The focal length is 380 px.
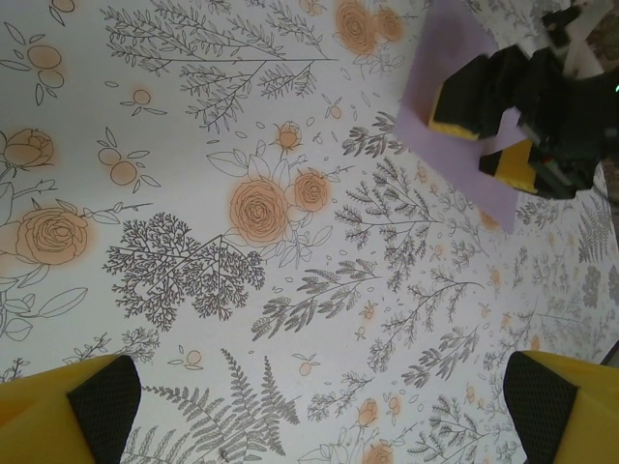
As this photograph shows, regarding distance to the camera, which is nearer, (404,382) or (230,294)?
(230,294)

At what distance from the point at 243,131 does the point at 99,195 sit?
89 millimetres

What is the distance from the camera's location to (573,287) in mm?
484

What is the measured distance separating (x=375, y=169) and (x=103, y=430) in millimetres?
250

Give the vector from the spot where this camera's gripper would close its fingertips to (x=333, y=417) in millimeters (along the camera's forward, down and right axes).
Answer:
(156, 89, 12)

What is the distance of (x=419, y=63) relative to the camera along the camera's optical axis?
1.103 feet

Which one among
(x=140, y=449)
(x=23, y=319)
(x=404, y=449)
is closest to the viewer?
(x=23, y=319)

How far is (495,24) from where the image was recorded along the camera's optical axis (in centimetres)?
42.5

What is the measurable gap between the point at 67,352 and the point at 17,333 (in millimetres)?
21

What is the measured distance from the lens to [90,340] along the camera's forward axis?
0.174 m

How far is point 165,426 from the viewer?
190 mm

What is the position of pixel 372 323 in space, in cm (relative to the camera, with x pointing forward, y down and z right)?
(27.7, 6.7, 4.4)

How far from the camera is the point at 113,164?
0.187 m

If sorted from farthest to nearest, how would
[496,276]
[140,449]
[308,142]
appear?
1. [496,276]
2. [308,142]
3. [140,449]

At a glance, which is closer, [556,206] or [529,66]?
[529,66]

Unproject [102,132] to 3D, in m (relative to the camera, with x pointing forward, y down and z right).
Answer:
(0.185, -0.049, -0.104)

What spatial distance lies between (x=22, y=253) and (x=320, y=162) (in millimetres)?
175

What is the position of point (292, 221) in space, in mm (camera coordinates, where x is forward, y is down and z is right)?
(245, -7, -13)

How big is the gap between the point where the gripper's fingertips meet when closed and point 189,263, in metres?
0.131

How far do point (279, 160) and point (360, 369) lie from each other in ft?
0.510

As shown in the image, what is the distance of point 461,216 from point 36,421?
0.349 meters

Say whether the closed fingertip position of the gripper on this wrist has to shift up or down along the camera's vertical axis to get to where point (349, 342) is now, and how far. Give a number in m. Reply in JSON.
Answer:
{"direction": "down", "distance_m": 0.043}

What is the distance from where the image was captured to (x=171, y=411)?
7.56 inches

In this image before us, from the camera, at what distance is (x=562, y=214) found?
0.484 m

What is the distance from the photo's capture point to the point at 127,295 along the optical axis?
0.607 ft

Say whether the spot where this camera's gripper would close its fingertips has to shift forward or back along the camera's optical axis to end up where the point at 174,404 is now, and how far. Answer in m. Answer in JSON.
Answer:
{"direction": "forward", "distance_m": 0.099}

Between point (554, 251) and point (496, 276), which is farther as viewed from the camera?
point (554, 251)
